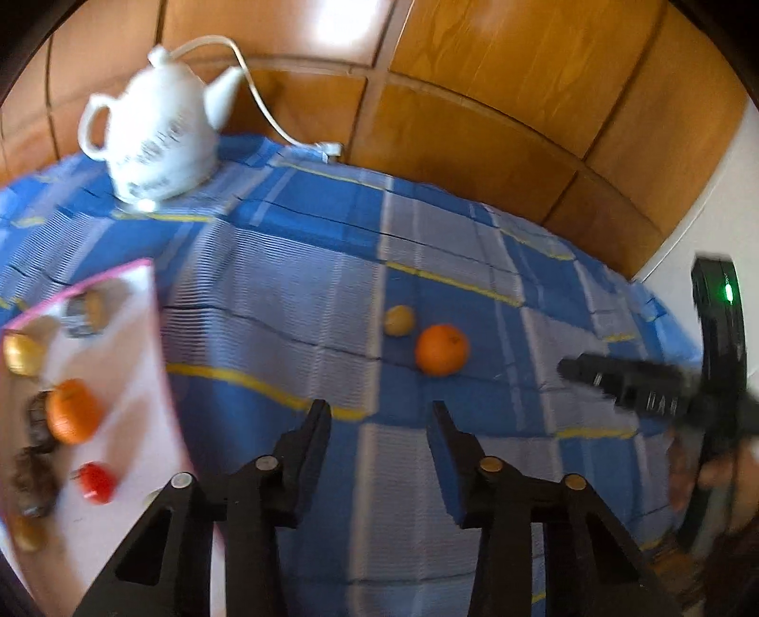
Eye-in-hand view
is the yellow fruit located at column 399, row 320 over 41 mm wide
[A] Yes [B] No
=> [B]
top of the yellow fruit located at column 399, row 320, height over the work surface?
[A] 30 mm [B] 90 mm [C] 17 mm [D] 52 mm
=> [C]
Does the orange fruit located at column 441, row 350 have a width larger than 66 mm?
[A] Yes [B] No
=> [B]
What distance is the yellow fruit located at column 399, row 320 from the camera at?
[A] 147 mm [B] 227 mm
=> [B]
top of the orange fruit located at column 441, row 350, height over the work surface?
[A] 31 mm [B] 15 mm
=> [A]
